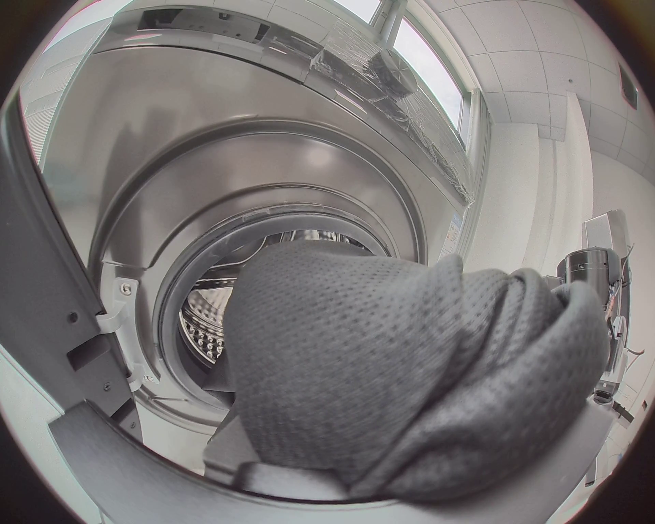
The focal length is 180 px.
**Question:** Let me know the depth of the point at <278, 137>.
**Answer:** Approximately 11.8 centimeters.

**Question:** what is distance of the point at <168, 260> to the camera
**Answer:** The camera is 10.8 centimeters from the point at <168, 260>.

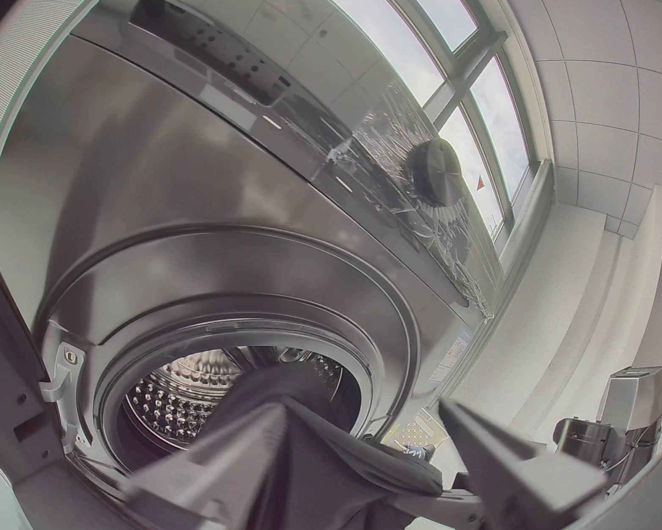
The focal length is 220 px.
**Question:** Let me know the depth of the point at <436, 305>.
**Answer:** Approximately 23.5 centimeters.

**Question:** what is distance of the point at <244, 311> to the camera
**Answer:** The camera is 15.2 centimeters from the point at <244, 311>.

